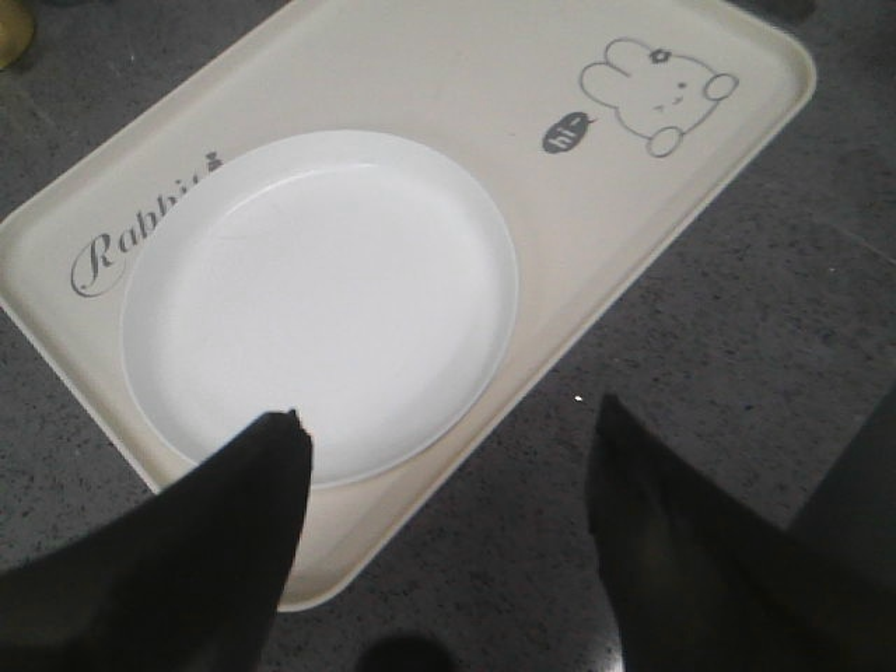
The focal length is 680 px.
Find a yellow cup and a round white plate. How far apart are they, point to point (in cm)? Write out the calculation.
Yellow cup: pixel (17, 24), depth ≈ 41.6 cm
Round white plate: pixel (331, 279), depth ≈ 33.6 cm
Offset in the image plane ≈ 25.6 cm
Depth offset = 41.6 - 33.6 = 8.0 cm
Straight-line distance = √(offset in the image plane² + depth offset²) = √(25.6² + 8.0²) = 26.8 cm
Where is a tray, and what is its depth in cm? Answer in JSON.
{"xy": [602, 118], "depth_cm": 36.8}
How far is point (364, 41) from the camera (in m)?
0.409
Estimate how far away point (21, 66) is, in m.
0.432
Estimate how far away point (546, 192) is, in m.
0.351
